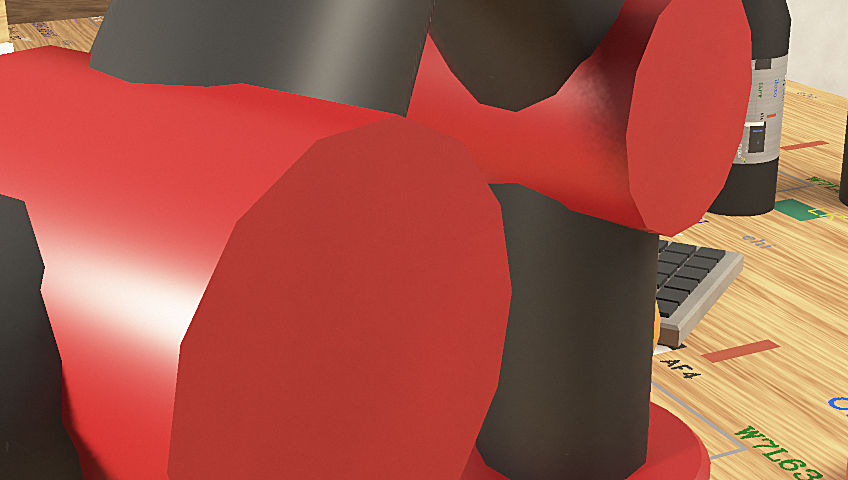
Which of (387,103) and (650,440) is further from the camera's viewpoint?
(650,440)

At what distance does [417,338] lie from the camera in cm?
25.3

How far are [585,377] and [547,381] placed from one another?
15 millimetres

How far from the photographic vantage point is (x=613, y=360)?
1.644ft

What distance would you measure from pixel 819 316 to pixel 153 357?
61.9 cm

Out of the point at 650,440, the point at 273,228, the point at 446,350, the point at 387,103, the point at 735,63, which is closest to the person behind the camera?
the point at 273,228

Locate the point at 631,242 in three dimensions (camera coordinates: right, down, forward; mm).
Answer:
(79, 1, 487)

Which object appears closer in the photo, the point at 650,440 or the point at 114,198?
the point at 114,198

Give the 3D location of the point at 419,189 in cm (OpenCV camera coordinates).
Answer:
(-0.1, -1.0, 24.3)

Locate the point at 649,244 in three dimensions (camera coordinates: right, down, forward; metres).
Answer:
(0.087, 0.002, 0.496)

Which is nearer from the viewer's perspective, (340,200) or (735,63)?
(340,200)

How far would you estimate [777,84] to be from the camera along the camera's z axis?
2.941ft

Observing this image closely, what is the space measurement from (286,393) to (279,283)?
2.1 centimetres

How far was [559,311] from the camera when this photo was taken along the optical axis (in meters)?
0.490

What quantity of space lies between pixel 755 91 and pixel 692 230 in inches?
4.17

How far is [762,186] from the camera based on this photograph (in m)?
0.919

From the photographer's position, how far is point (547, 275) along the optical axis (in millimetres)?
486

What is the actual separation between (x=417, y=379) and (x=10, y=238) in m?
0.083

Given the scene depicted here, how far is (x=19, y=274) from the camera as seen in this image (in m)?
0.224

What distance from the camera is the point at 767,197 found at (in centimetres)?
92.6

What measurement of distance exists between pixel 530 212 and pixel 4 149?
26.4cm

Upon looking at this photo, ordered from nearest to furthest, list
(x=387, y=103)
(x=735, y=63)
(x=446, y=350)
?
(x=446, y=350)
(x=387, y=103)
(x=735, y=63)

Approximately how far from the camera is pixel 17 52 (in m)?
0.287
